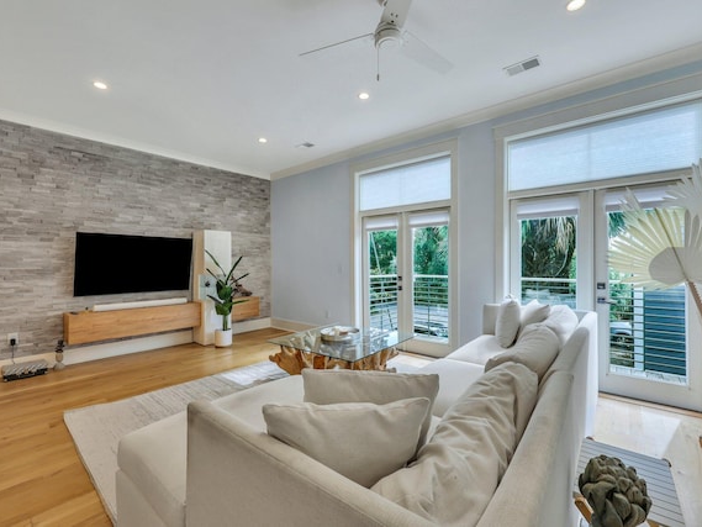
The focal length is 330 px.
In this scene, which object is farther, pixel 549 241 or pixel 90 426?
pixel 549 241

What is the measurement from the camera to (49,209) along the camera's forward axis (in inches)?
153

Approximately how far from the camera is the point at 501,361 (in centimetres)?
147

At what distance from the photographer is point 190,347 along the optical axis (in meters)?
4.83

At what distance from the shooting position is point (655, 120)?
2.87m

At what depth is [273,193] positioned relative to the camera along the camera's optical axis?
624 centimetres

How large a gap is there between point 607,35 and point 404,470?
3.24m

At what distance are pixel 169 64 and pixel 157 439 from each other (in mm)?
2841

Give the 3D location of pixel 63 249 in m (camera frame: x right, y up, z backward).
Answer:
(-3.54, 0.17, -4.00)

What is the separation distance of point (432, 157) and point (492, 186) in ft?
3.05

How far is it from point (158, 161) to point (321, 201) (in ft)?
8.09

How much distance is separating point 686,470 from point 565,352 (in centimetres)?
140

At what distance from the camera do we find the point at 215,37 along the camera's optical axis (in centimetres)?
241

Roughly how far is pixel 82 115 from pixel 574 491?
5.28 metres

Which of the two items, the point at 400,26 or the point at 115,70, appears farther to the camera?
the point at 115,70

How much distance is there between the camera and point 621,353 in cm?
305

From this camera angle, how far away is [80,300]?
4.14 m

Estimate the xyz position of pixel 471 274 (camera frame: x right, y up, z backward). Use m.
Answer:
(1.40, -0.13, -3.81)

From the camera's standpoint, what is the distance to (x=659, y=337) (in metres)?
2.88

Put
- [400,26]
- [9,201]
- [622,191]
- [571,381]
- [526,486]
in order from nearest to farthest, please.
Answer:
1. [526,486]
2. [571,381]
3. [400,26]
4. [622,191]
5. [9,201]

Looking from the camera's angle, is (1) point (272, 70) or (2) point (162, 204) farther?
(2) point (162, 204)

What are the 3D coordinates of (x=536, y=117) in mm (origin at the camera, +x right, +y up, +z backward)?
(1900, 1498, -3375)

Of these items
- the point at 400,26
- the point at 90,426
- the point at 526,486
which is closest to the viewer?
the point at 526,486
